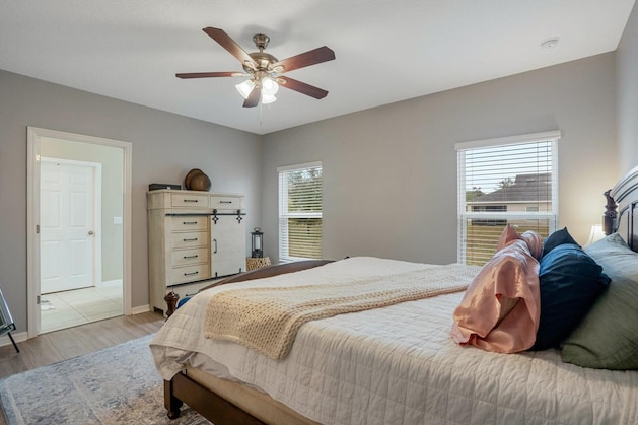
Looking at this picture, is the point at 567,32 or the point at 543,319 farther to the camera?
the point at 567,32

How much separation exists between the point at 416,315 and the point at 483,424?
0.56 m

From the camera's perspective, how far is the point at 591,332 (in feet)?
3.10

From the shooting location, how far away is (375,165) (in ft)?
13.7

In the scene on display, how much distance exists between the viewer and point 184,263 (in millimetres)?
3966

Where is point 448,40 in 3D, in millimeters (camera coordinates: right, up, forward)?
(1012, 1343, 2558)

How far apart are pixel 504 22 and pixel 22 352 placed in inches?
186

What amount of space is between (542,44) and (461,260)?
2.09 meters

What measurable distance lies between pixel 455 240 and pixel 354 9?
8.15 feet

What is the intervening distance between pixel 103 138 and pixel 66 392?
2.63 metres

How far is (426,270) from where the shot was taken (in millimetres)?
2445

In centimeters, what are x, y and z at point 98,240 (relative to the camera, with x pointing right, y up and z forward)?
(-365, -47, 545)

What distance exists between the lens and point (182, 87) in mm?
3494

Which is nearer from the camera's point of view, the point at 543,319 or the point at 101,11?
the point at 543,319

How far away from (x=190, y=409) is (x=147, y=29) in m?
2.63

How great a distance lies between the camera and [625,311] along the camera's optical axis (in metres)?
0.91

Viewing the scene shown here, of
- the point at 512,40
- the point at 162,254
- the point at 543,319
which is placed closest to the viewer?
the point at 543,319

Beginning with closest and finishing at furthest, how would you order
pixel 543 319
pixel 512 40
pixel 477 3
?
pixel 543 319 < pixel 477 3 < pixel 512 40

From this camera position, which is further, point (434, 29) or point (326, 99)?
point (326, 99)

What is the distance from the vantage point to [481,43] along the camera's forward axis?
103 inches

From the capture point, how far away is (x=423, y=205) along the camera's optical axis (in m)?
3.78

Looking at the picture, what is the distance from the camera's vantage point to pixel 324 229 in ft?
15.5

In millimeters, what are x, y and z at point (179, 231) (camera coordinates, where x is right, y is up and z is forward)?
(-1668, -231, 3919)
